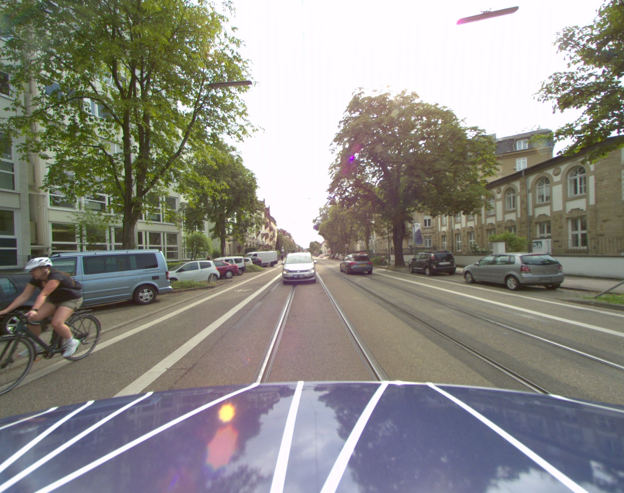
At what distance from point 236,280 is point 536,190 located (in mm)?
24922

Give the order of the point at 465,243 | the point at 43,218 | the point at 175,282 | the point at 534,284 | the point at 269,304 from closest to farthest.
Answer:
1. the point at 269,304
2. the point at 534,284
3. the point at 175,282
4. the point at 43,218
5. the point at 465,243

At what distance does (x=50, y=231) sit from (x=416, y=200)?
26.8 meters

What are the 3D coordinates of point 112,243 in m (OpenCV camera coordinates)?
(-15.50, -0.22, 18.80)

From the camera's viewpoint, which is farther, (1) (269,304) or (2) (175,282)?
(2) (175,282)

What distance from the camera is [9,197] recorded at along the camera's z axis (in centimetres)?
1156

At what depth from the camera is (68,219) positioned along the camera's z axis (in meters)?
16.4

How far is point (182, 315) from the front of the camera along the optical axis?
24.2 ft

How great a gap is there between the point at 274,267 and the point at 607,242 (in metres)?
29.9

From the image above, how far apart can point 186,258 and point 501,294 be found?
3128 centimetres

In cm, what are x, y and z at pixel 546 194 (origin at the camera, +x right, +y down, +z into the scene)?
(1838, -401, 2081)

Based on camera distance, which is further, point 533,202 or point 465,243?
point 465,243

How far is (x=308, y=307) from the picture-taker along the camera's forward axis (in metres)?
7.73

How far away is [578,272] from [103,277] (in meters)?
19.6

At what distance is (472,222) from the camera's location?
29.3 m

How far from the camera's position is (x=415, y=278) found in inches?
644

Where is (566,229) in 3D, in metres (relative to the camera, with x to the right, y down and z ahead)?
(18.31, -1.22, 19.05)

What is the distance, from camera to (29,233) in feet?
39.5

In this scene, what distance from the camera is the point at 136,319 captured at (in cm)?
683

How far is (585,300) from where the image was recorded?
814 centimetres

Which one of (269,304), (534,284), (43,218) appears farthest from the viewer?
(43,218)

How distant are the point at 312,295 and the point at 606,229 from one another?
1958 centimetres

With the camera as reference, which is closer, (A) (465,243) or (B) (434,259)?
(B) (434,259)
